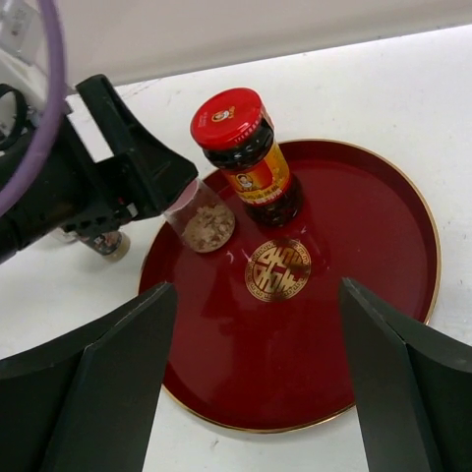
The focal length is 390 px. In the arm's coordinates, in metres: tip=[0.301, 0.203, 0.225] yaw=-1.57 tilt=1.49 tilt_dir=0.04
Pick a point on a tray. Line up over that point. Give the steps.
Tray: pixel (258, 366)
Spot straight below the gripper: (357, 400)
Error right in the image ≈ -0.084 m
Error up in the image ≈ 0.035 m
Image right, in the arm's axes = (cos(yaw), sin(yaw)) = (cos(-1.57), sin(-1.57)) = (0.001, -1.000)
Image up, in the arm's axes = (-sin(yaw), cos(yaw)) = (1.000, 0.001)
Move = error right · image right + error up · image up = -0.084 · (0.001, -1.000) + 0.035 · (1.000, 0.001) = (0.035, 0.084) m
Goal = tip + move = (0.301, 0.203) + (0.035, 0.084) = (0.336, 0.287) m
Distance to move = √(0.035² + 0.084²) = 0.091 m
Lined up to begin with (within 0.02 m)? 0.091 ≥ 0.02, so no
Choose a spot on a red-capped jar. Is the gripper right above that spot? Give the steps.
Red-capped jar: pixel (231, 127)
Spot straight below the gripper: (357, 400)
Error right in the image ≈ -0.048 m
Error up in the image ≈ 0.181 m
Image right, in the arm's axes = (cos(yaw), sin(yaw)) = (cos(-1.57), sin(-1.57)) = (0.001, -1.000)
Image up, in the arm's axes = (-sin(yaw), cos(yaw)) = (1.000, 0.001)
Move = error right · image right + error up · image up = -0.048 · (0.001, -1.000) + 0.181 · (1.000, 0.001) = (0.181, 0.048) m
Goal = tip + move = (0.301, 0.203) + (0.181, 0.048) = (0.482, 0.251) m
Distance to move = √(0.181² + 0.048²) = 0.187 m
Lined up (within 0.02 m)? 0.187 ≥ 0.02, so no
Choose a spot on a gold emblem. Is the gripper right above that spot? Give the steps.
Gold emblem: pixel (279, 265)
Spot straight below the gripper: (357, 400)
Error right in the image ≈ -0.059 m
Error up in the image ≈ 0.130 m
Image right, in the arm's axes = (cos(yaw), sin(yaw)) = (cos(-1.57), sin(-1.57)) = (0.001, -1.000)
Image up, in the arm's axes = (-sin(yaw), cos(yaw)) = (1.000, 0.001)
Move = error right · image right + error up · image up = -0.059 · (0.001, -1.000) + 0.130 · (1.000, 0.001) = (0.130, 0.059) m
Goal = tip + move = (0.301, 0.203) + (0.130, 0.059) = (0.431, 0.262) m
Distance to move = √(0.130² + 0.059²) = 0.143 m
Lined up (within 0.02 m)? 0.143 ≥ 0.02, so no
